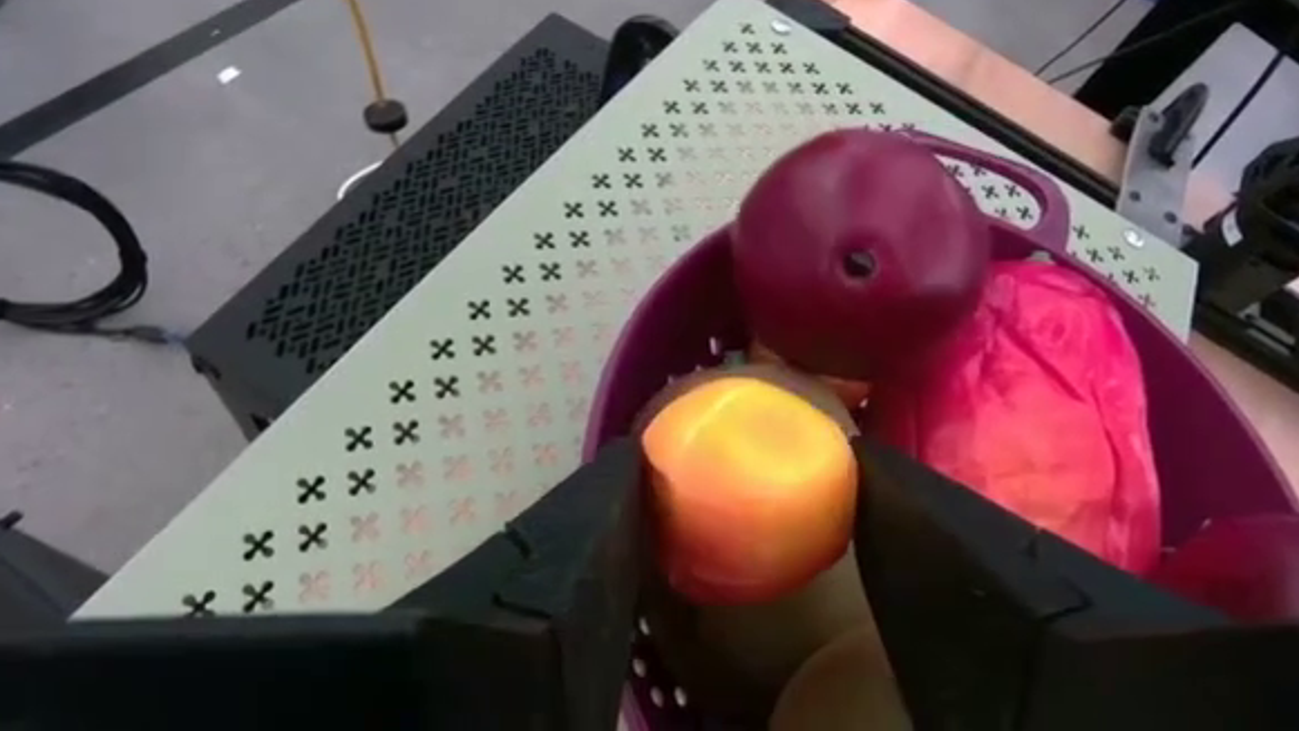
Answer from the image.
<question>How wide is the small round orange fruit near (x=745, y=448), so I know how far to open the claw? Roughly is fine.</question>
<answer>Side to side, the width of the small round orange fruit near (x=745, y=448) is about 3 centimeters.</answer>
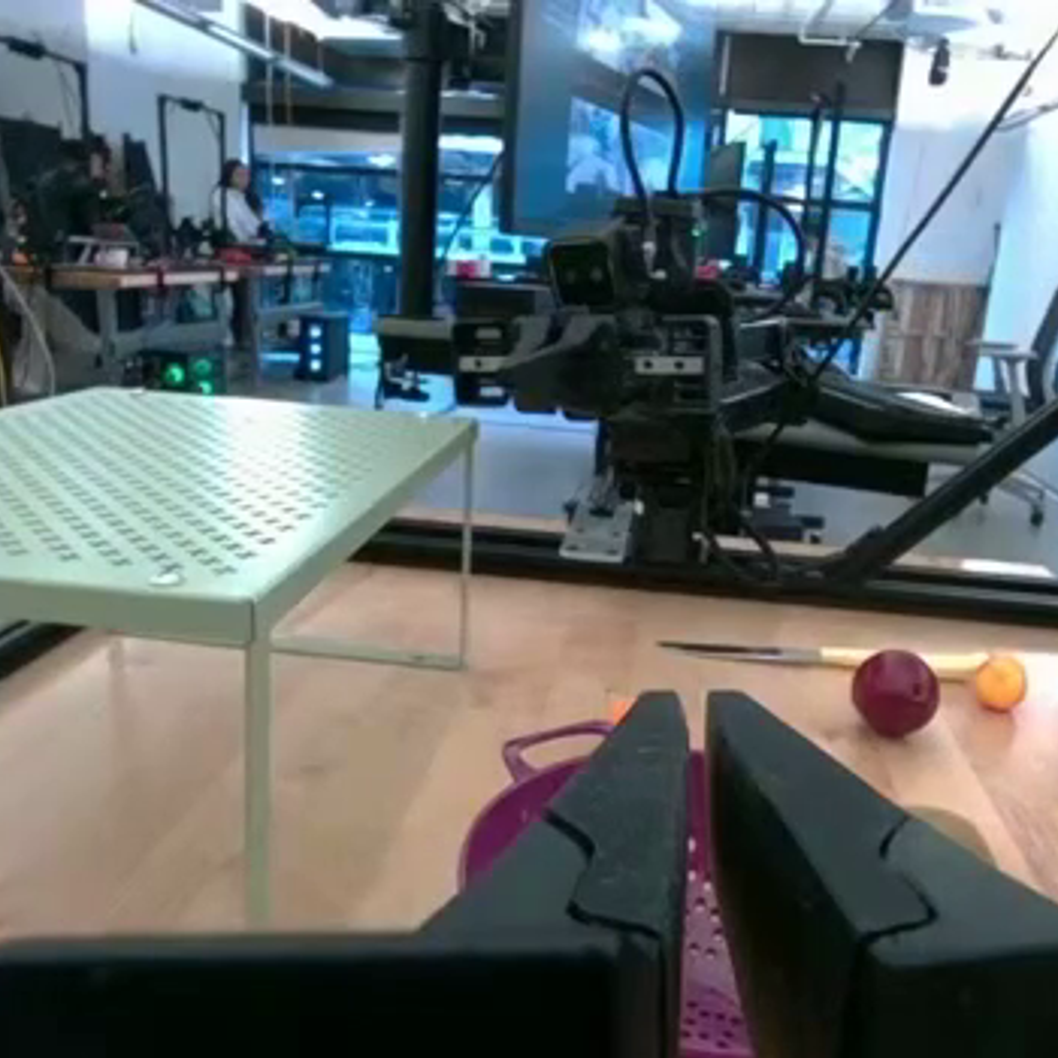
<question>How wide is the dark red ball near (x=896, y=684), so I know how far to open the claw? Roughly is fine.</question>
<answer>Side to side, the width of the dark red ball near (x=896, y=684) is about 5 centimeters.</answer>
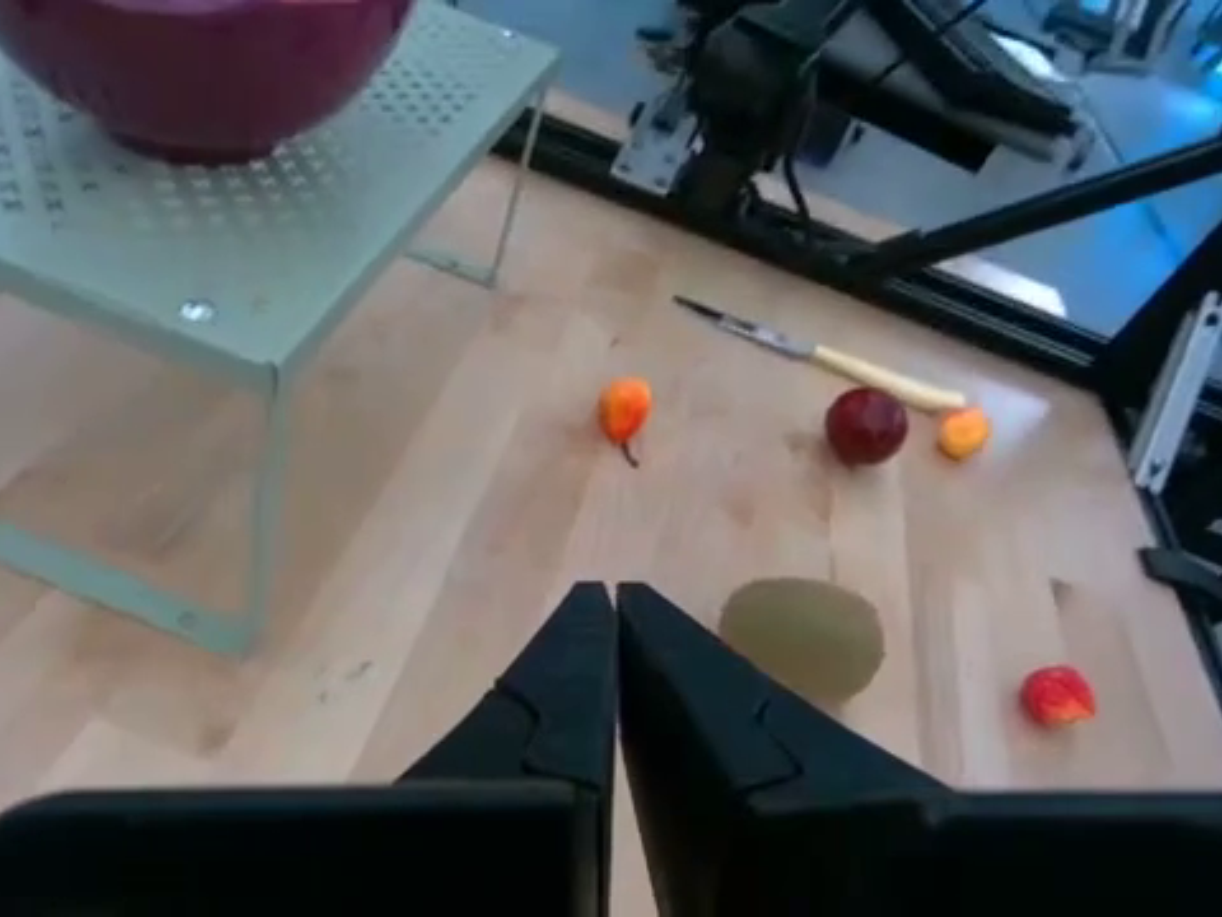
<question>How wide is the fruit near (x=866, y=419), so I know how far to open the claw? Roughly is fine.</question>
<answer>Side to side, the width of the fruit near (x=866, y=419) is about 5 centimeters.</answer>
